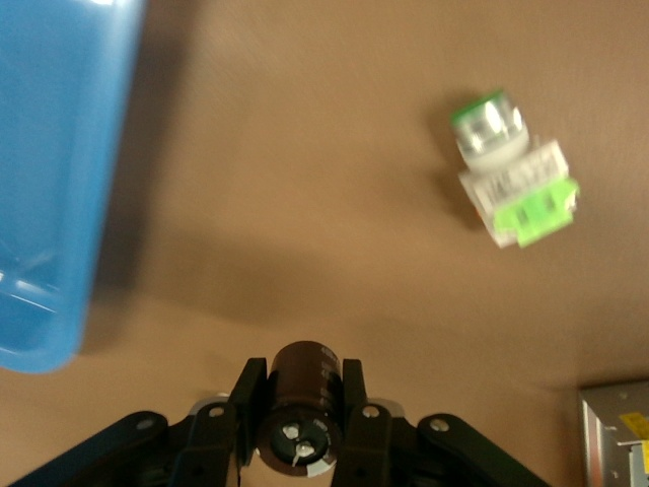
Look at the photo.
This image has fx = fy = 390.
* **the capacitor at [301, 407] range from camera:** 12.6 cm
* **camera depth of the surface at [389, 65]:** 17.5 cm
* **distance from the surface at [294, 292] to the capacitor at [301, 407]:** 9.5 cm
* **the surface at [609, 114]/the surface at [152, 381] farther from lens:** the surface at [152, 381]
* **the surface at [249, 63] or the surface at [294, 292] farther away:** the surface at [294, 292]
